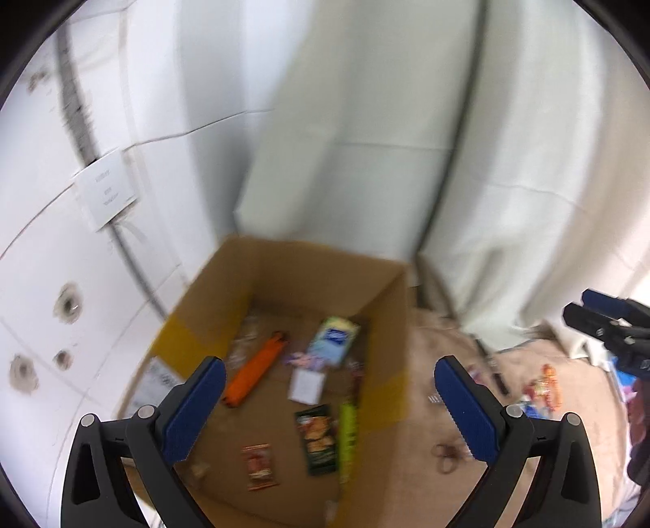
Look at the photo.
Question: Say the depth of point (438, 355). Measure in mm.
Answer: ~301 millimetres

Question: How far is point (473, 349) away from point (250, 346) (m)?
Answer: ~0.339 metres

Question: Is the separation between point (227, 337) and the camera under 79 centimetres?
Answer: Yes

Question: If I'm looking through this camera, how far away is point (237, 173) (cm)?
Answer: ~35.3 centimetres

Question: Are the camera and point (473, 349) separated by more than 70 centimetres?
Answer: No

